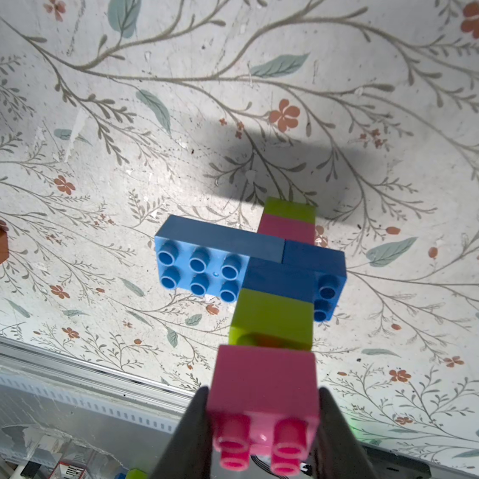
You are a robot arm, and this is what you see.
1. Should the lime-green brick at (279, 208) go down or up in the frame in order to reach the pink end brick at (262, 408)?
Down.
2. With the gripper camera view in mind, would the pink end brick at (262, 408) be wider than 5 cm?
No.
3. For reaching the lime green brick at (271, 321), does the lime-green brick at (279, 208) go up or down in the picture?
Down.
4. The pink end brick at (262, 408) doesn't move, so does the lime-green brick at (279, 208) have to travel farther from the camera or closer to the camera to get to it?
Closer.
5. Imagine the robot picked up the lime green brick at (271, 321) and placed it at the lime-green brick at (279, 208). Would it have moved the object closer to the camera or farther from the camera?
Farther.
